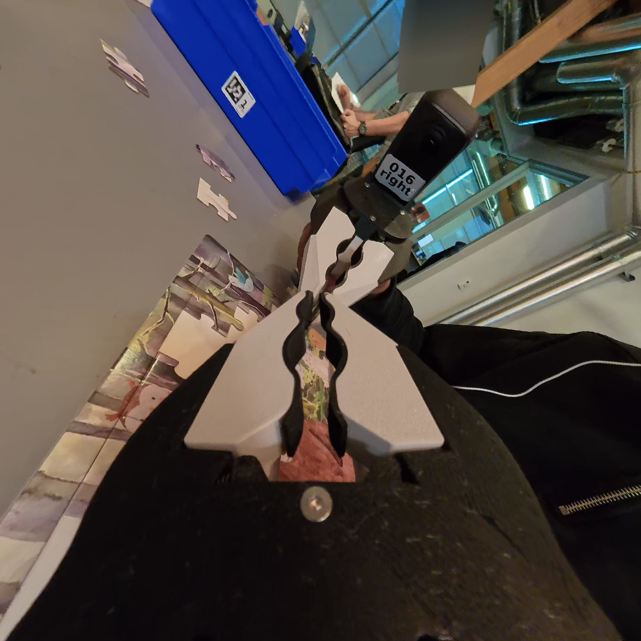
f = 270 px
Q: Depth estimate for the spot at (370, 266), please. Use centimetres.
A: 20.2 centimetres
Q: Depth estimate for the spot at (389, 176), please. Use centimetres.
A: 23.6 centimetres
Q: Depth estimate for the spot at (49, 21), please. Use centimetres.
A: 18.4 centimetres
